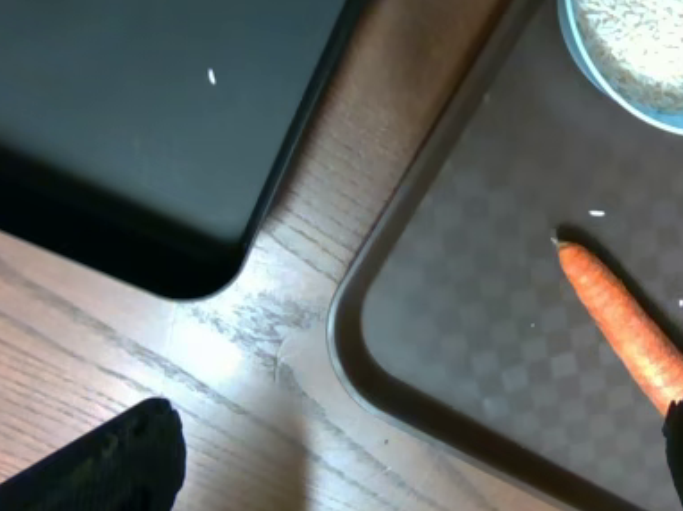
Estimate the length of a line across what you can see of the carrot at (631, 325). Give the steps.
Actual span ~ 2.1 cm
Edge pixels: (609, 344), (644, 314)
Span in pixels = sqrt((644 - 609)**2 + (344 - 314)**2) = 46 px
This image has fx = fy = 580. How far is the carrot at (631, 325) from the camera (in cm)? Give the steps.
Distance = focal length * actual span / span in pixels = 580 * 2.1 / 46 = 26.5 cm
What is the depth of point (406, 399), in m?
0.28
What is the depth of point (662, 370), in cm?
26.5
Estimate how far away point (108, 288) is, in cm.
26.6
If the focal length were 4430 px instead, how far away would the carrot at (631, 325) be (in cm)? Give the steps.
Distance = focal length * actual span / span in pixels = 4430 * 2.1 / 46 = 202.2 cm
